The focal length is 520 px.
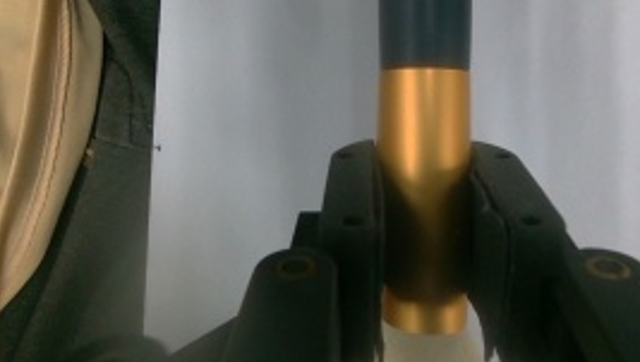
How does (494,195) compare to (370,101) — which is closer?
(494,195)

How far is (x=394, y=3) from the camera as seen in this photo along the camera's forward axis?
0.251 feet

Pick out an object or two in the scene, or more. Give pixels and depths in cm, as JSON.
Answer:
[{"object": "brush", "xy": [423, 46], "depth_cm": 7.4}]

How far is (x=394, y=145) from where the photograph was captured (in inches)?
3.11

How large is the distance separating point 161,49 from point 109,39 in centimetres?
9.1

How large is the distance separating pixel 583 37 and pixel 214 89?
0.384ft

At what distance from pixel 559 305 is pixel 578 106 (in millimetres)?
103

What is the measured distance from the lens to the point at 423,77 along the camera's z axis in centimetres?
7.4

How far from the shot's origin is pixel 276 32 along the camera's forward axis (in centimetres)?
16.9

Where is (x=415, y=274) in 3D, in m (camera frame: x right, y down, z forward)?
(0.015, 0.014, 0.080)

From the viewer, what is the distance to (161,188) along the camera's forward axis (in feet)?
0.595

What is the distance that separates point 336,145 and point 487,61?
0.053 metres

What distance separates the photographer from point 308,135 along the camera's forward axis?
6.61 inches

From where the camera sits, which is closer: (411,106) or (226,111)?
(411,106)

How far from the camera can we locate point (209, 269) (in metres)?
0.178

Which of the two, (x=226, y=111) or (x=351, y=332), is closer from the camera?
(x=351, y=332)

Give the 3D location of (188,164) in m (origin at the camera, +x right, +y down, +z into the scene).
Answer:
(-0.043, -0.006, 0.179)

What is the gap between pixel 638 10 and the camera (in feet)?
0.459
